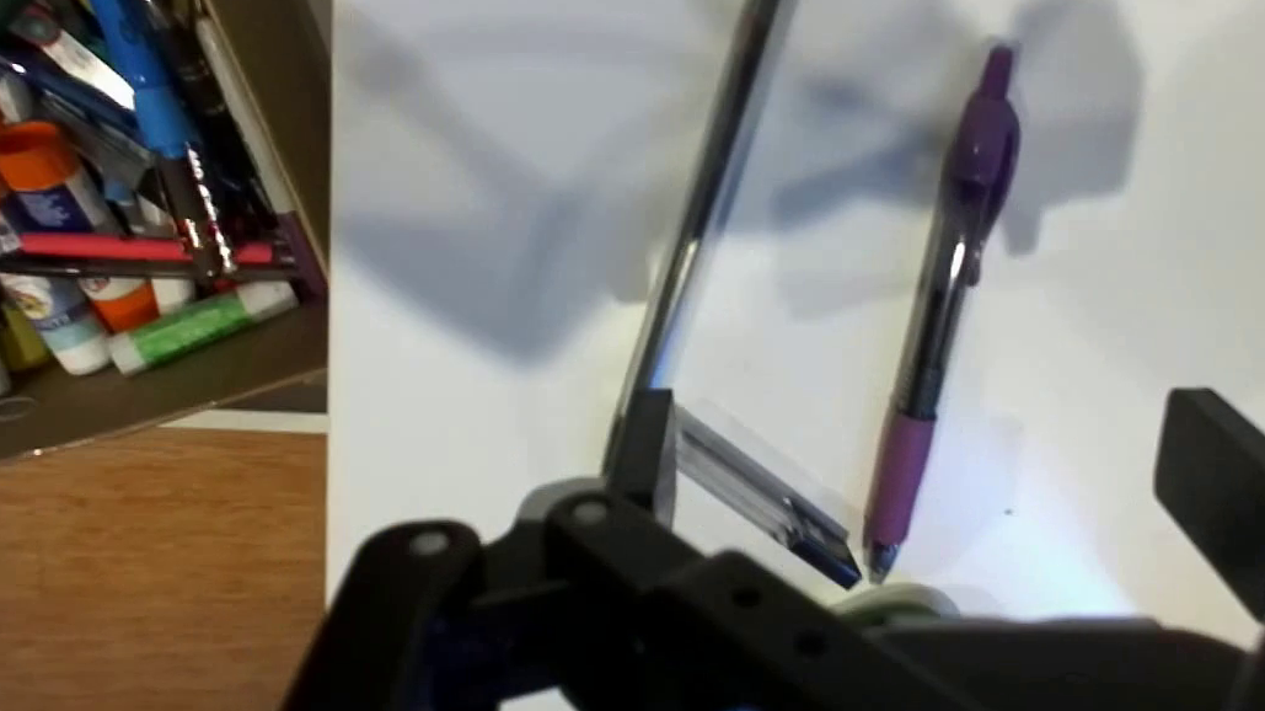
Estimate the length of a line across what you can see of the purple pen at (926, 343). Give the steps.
True size ≈ 12.9 cm
Edge pixels: (865, 553), (1014, 49)
Size in pixels = √((1014 - 865)² + (553 - 49)²) = 526 px
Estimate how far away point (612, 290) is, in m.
0.199
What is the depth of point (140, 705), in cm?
109.6
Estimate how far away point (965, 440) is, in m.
0.236
